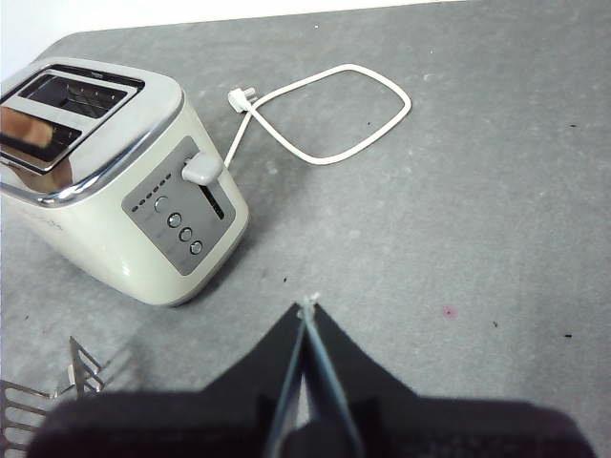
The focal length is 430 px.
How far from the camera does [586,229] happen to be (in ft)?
1.267

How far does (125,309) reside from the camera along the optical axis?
1.513ft

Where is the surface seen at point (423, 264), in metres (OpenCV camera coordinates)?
(0.104, 0.035, 0.405)

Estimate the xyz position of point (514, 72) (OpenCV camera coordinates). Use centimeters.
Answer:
(24.9, -19.4, 53.7)

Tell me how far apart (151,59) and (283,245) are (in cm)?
54.7

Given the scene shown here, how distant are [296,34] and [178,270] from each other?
1.646 feet

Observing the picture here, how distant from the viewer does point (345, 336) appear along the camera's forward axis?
0.342 feet

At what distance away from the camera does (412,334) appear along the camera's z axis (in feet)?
1.206

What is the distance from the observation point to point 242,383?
8.2 centimetres

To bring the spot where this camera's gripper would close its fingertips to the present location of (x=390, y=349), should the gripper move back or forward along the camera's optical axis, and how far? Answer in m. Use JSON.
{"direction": "forward", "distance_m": 0.231}

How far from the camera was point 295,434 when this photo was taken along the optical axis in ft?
0.324

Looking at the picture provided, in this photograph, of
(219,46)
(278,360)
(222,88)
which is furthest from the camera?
(219,46)

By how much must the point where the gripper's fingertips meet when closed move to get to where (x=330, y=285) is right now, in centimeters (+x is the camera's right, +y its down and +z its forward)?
(1.7, 3.1, 28.3)

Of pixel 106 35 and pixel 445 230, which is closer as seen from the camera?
pixel 445 230

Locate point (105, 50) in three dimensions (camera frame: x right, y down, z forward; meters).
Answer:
(-0.424, -0.363, 0.883)

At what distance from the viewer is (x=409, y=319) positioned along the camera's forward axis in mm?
376

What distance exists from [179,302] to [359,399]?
0.386 m

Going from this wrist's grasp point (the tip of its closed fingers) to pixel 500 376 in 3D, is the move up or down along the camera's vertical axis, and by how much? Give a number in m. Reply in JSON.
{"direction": "down", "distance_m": 0.088}

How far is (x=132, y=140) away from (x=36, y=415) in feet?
0.946

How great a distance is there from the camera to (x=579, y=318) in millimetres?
342

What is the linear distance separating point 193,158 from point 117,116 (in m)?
0.066

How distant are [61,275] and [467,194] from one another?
0.473m

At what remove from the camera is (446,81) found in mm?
558

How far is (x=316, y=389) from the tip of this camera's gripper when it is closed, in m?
0.030

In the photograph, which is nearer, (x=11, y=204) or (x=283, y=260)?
(x=11, y=204)

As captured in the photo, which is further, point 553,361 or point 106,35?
point 106,35

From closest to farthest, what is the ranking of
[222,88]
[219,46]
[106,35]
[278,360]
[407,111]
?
1. [278,360]
2. [407,111]
3. [222,88]
4. [219,46]
5. [106,35]
